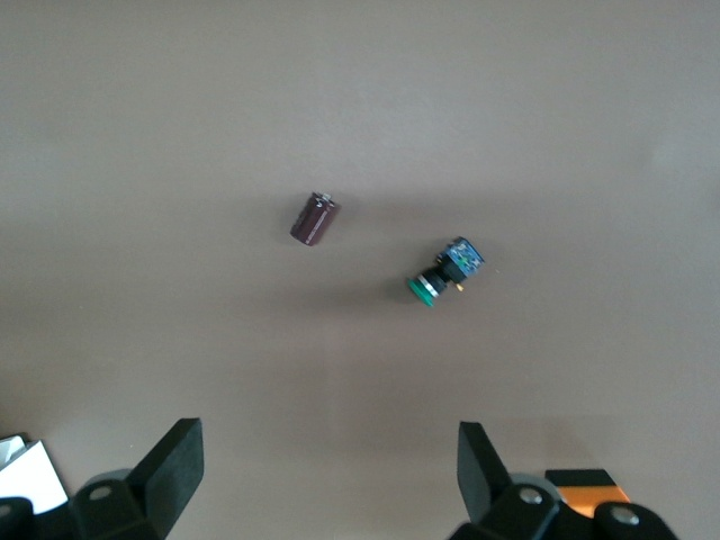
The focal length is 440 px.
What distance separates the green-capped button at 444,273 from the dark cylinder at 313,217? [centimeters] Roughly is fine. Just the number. 15
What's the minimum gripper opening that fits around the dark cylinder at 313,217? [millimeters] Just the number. 32
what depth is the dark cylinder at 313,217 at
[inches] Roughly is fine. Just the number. 18
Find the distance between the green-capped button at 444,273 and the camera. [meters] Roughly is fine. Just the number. 0.47
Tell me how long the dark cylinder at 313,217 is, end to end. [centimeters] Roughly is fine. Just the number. 6
